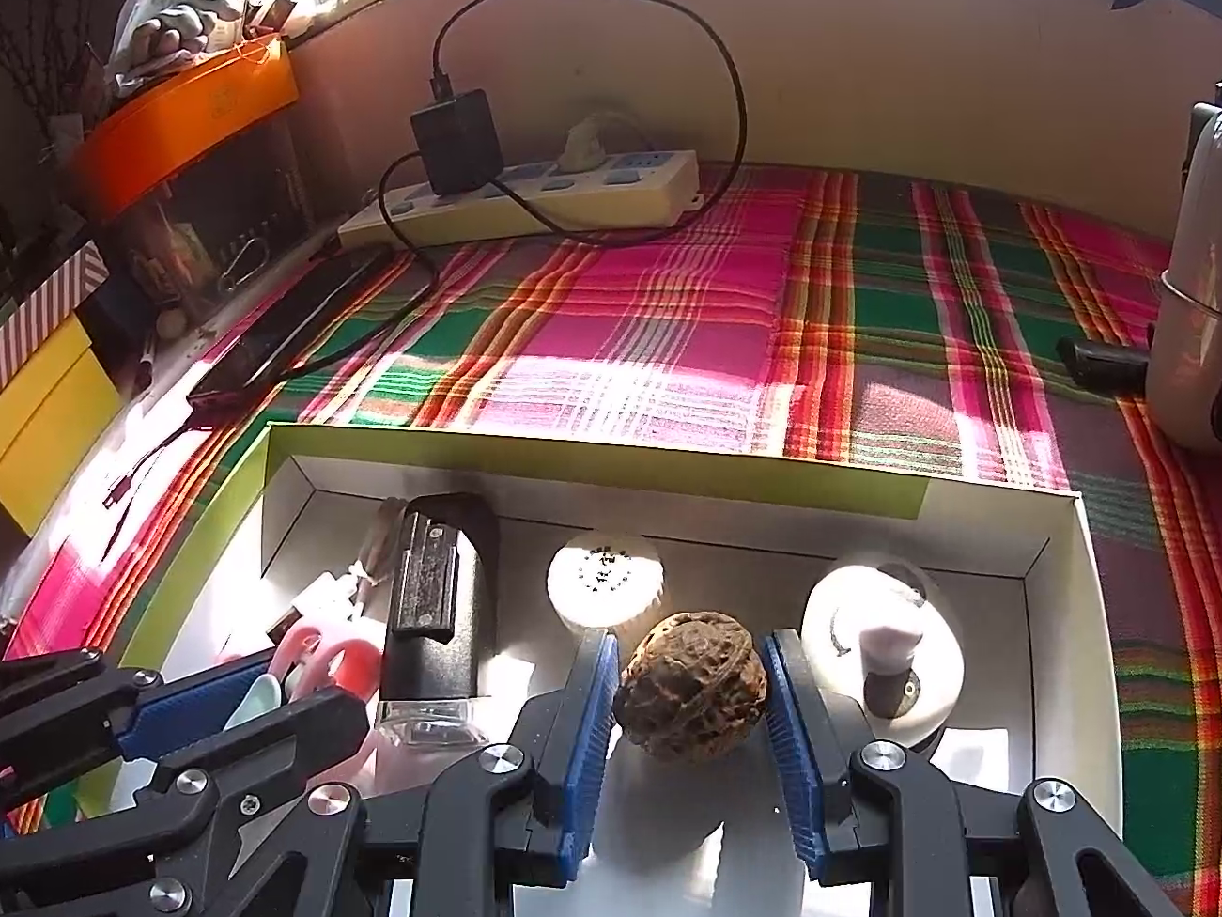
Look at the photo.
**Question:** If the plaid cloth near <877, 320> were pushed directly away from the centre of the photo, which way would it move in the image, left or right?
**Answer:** right

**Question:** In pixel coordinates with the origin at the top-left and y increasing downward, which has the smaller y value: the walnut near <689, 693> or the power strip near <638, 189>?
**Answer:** the power strip

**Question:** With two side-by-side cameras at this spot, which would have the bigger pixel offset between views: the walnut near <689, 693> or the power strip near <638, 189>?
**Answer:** the walnut

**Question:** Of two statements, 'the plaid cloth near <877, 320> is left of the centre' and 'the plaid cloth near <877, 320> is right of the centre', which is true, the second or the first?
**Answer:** the second

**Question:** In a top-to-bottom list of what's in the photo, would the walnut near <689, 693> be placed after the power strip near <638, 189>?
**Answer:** yes

